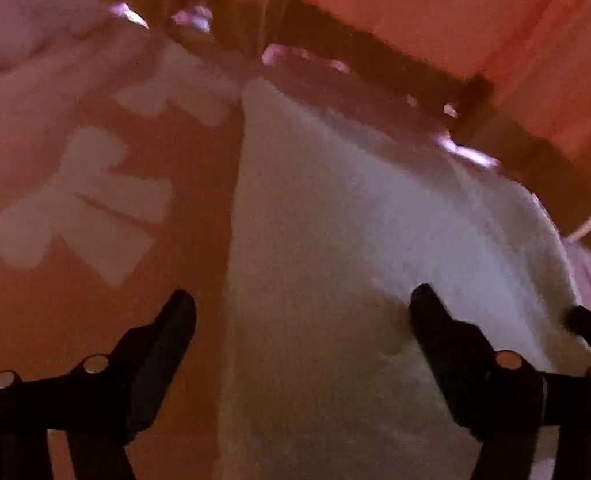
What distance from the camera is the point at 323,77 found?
14.48 inches

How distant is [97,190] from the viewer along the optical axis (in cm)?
19.6

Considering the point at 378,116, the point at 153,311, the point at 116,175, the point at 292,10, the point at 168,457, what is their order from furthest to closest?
1. the point at 378,116
2. the point at 292,10
3. the point at 116,175
4. the point at 153,311
5. the point at 168,457

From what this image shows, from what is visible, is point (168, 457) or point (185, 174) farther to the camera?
point (185, 174)

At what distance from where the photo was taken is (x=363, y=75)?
0.37m

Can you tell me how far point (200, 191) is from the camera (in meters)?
0.23

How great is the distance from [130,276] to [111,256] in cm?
1.7

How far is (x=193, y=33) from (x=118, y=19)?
0.09 meters

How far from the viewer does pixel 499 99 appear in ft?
1.07

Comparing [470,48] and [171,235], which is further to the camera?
[470,48]

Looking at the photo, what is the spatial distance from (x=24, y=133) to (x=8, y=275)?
0.372 feet

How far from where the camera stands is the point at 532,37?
10.16 inches

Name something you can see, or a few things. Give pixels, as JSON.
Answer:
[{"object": "white fluffy small cloth", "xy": [358, 258]}]

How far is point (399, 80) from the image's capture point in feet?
1.19

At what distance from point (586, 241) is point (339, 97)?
439 mm

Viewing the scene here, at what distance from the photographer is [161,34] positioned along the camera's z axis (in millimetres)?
314

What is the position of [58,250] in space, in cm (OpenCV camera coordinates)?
(-13.3, 1.0, 16.7)

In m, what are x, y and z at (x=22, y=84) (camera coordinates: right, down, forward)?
(-0.235, -0.123, 0.212)
